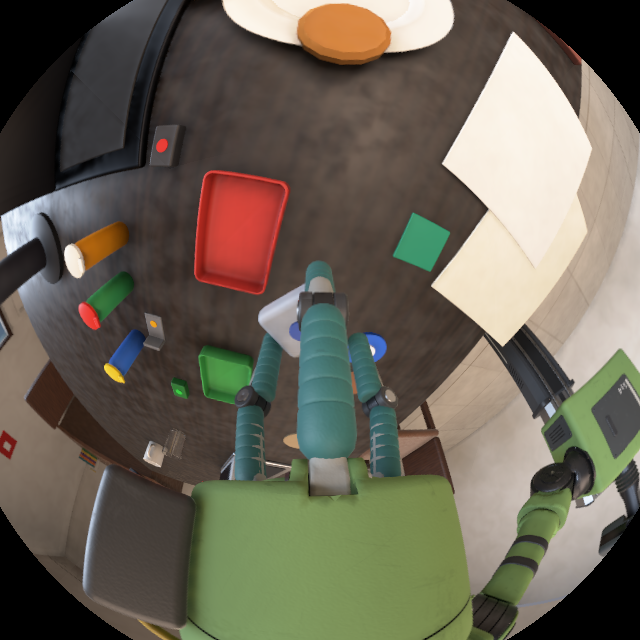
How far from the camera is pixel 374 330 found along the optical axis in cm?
32.4

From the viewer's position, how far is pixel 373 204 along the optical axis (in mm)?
217

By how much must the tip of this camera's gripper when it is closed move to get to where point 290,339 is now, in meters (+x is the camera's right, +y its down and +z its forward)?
(-0.016, 0.005, 0.001)

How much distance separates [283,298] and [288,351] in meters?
0.04

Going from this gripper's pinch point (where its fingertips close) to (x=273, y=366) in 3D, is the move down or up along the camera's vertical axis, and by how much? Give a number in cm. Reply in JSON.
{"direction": "down", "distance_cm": 2.0}

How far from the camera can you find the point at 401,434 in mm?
1219

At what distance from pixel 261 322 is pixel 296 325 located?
2.0 cm

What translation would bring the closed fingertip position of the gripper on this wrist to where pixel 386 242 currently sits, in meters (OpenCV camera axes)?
(0.080, -0.097, 0.113)

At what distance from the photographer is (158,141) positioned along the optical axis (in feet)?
0.45

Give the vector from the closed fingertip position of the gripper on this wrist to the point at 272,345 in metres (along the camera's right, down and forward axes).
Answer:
(-0.027, 0.009, 0.002)

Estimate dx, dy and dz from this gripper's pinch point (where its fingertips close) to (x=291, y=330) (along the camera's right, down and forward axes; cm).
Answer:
(-1.4, 0.0, -0.5)

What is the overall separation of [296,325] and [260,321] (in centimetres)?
2.1

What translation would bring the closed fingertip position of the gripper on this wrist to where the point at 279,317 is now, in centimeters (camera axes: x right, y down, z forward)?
(-2.1, -0.8, -0.9)

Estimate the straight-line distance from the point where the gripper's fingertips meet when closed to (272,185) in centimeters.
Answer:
16.8

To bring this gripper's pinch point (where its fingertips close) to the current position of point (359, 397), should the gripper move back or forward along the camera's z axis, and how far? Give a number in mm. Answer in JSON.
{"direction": "back", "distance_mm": 18}

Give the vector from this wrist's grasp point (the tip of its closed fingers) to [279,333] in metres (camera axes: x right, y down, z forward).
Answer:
(-0.022, 0.002, -0.002)

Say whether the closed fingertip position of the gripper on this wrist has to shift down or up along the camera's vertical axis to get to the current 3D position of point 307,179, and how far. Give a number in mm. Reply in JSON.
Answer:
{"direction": "up", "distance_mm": 152}

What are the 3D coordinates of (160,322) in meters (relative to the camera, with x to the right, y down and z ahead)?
(-0.260, 0.004, 0.300)

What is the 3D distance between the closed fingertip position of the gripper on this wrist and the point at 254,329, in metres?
0.21

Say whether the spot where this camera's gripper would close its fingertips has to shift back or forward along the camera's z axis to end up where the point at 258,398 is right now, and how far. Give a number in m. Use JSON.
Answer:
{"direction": "back", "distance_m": 0.024}
